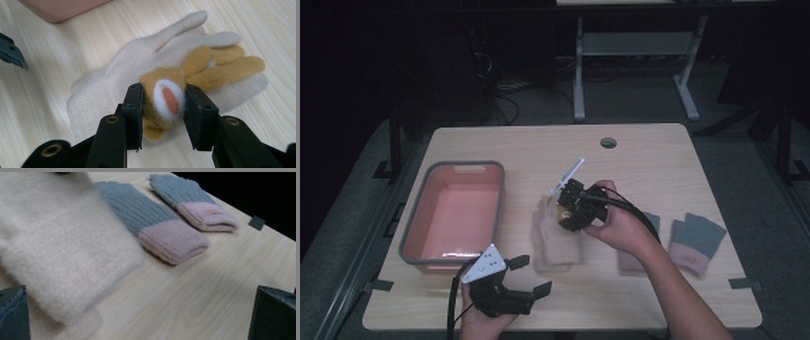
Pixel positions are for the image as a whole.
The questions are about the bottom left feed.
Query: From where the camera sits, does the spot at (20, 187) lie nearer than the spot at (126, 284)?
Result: Yes
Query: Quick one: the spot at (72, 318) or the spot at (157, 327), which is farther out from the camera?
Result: spot at (157, 327)
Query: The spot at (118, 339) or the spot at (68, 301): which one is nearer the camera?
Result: spot at (68, 301)
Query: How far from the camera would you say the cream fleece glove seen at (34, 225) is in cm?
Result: 14.4
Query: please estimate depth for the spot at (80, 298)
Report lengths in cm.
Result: 14.8
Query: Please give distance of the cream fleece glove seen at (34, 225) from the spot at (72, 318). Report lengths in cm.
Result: 5.3
